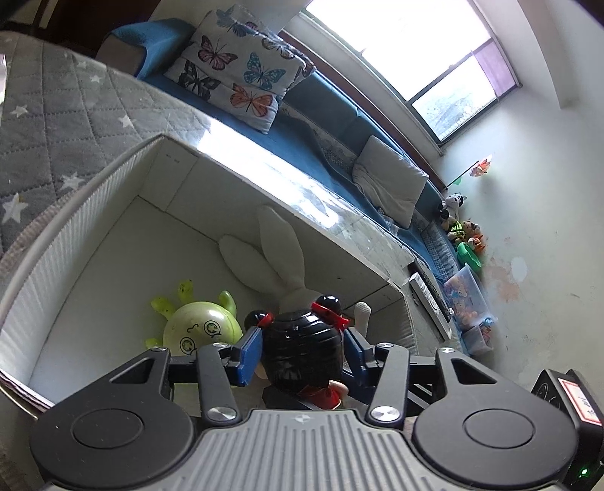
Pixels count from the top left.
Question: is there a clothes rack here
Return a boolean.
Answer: False

Question: Where in the image do you see any box, and how far from the camera (in centimeters)?
Answer: (245, 204), 21 centimeters

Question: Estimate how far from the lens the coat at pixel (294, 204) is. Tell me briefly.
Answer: I don't see a coat.

